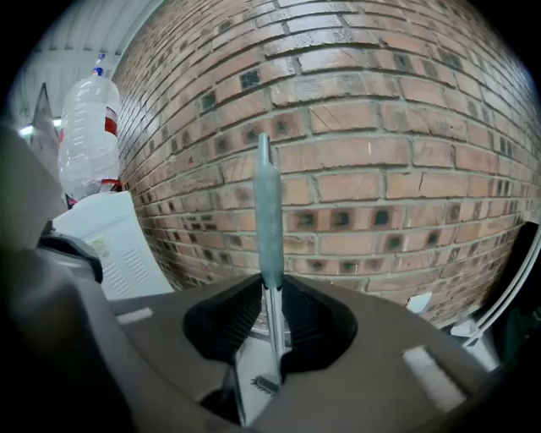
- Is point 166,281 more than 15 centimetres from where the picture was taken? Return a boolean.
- true
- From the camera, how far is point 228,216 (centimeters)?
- Its depth is about 30.6 centimetres.
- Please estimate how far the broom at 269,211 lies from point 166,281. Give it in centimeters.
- About 54.2 centimetres.
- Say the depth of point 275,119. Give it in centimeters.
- Roughly 19.9 centimetres.
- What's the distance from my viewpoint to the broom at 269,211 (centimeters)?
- Estimated at 10.2 centimetres.
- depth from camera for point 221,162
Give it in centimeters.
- It's roughly 26.2 centimetres from the lens.
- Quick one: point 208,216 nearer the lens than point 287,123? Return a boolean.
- false
